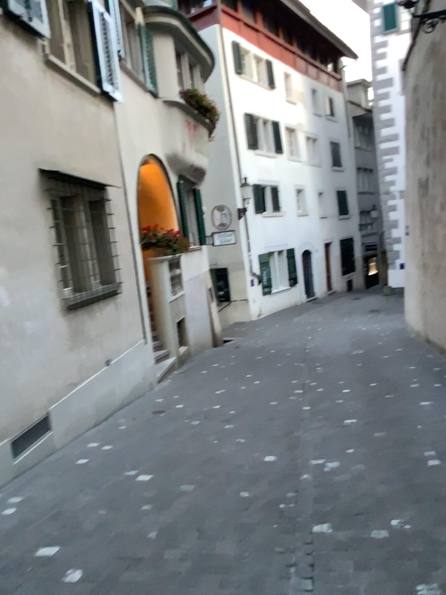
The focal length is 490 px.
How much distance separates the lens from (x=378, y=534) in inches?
107

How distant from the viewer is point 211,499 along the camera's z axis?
339 centimetres

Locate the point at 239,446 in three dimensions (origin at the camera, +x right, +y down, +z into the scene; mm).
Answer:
(160, 1436, 4547)

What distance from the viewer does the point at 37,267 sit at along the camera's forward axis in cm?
480

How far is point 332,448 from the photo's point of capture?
13.9 ft

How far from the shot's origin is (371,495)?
127 inches

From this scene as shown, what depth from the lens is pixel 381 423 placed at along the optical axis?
4750 millimetres

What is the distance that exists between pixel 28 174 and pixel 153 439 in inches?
112

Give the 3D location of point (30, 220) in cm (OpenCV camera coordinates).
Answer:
(-184, -67, 472)

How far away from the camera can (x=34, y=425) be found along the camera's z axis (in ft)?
15.1

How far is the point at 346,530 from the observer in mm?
2816

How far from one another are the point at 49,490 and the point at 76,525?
73cm

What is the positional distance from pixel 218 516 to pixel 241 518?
0.50 ft

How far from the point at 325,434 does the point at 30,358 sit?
2852 millimetres

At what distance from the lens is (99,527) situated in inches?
120

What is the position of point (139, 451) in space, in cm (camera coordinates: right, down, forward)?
(-76, 148, 455)
